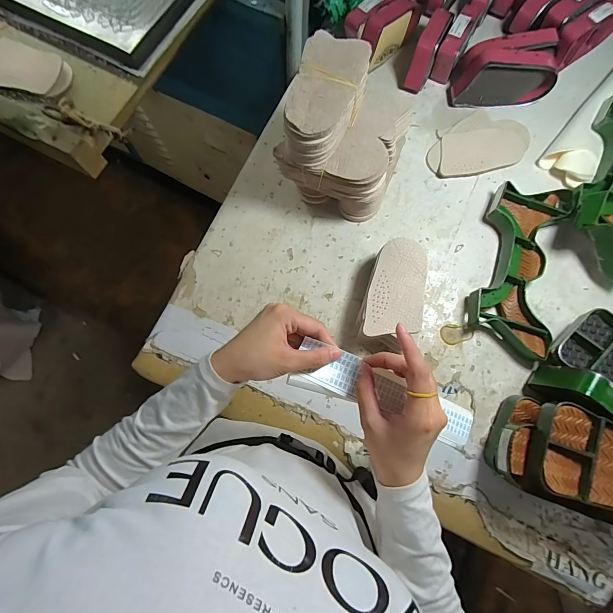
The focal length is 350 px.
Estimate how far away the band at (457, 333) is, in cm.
52.4
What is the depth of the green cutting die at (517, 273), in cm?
53.1
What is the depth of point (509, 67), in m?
0.542
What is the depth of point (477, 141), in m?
0.585
